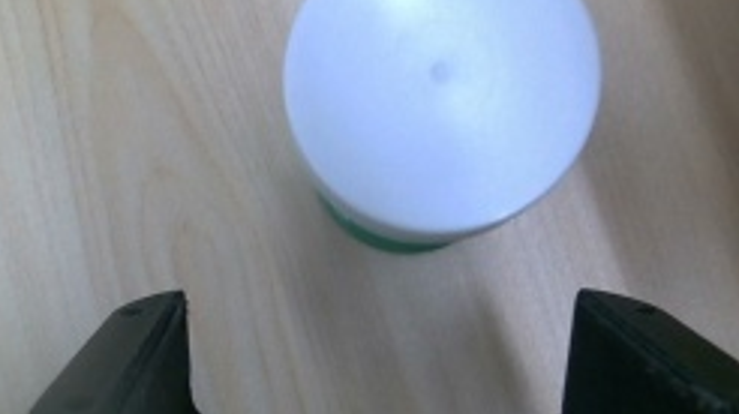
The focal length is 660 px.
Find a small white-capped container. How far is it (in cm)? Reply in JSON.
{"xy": [443, 70], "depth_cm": 8.1}
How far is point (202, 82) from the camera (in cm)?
13.9
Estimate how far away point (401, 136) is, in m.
0.082
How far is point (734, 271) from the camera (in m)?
0.132
